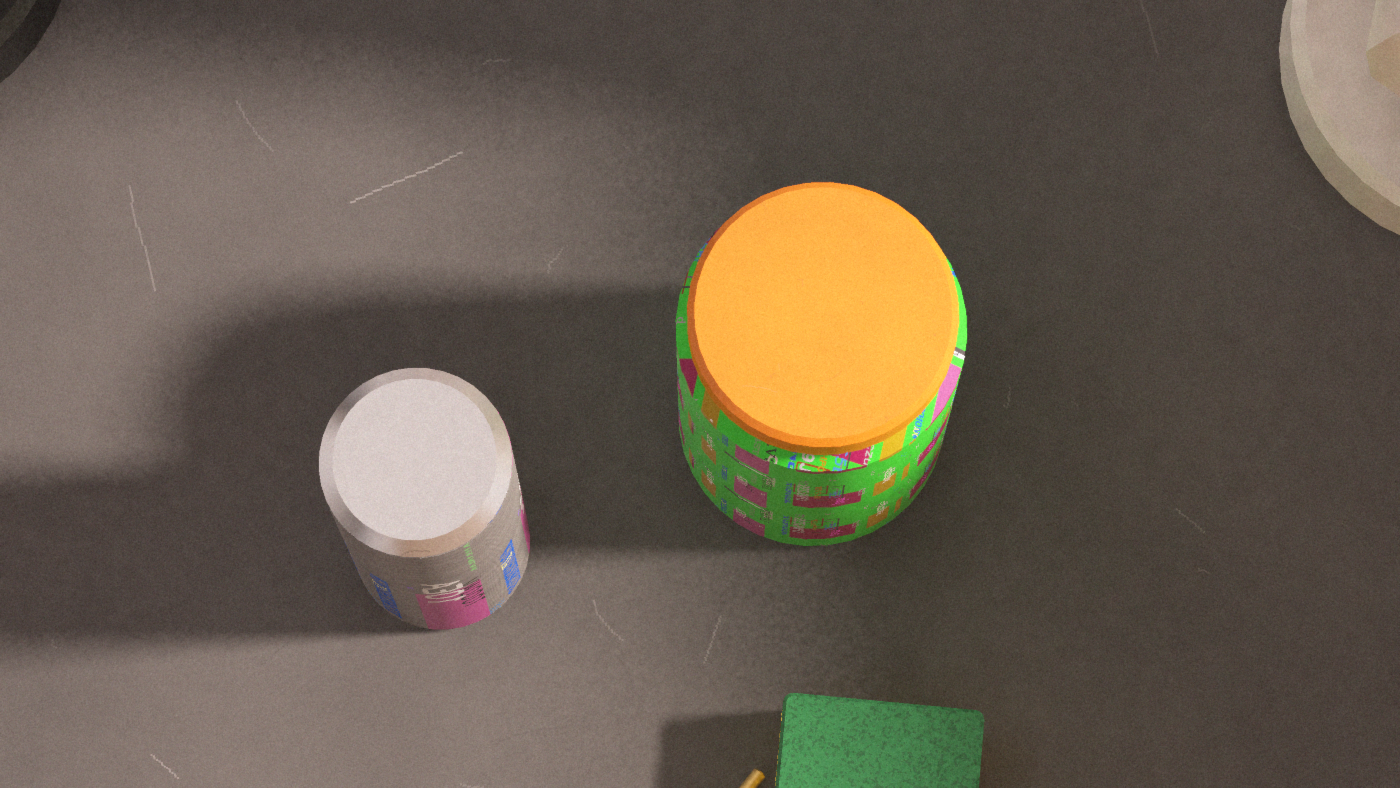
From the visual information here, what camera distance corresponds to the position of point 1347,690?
4.400ft

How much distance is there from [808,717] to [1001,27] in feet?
0.760

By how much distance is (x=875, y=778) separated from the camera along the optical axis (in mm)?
1300

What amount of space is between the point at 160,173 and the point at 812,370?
26.1cm

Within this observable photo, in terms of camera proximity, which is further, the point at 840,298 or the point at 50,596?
the point at 50,596

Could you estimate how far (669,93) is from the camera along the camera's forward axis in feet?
4.529

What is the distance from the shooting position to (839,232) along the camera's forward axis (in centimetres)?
122.4

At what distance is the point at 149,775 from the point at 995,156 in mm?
319

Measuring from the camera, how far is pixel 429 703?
1.341 metres

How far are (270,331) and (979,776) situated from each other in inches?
10.14

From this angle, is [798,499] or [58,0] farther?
[58,0]

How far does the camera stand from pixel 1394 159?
1339 mm

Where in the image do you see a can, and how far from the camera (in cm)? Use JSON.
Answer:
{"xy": [426, 497], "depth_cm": 121.8}

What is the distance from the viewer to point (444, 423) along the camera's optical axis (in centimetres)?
122.2

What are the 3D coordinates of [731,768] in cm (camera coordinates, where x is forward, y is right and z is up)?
(133.7, 0.9, -11.2)

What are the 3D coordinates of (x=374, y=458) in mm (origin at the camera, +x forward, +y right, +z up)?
(1220, -89, -18)

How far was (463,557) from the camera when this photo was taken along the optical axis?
1.236 metres

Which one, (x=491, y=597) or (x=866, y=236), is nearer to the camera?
(x=866, y=236)
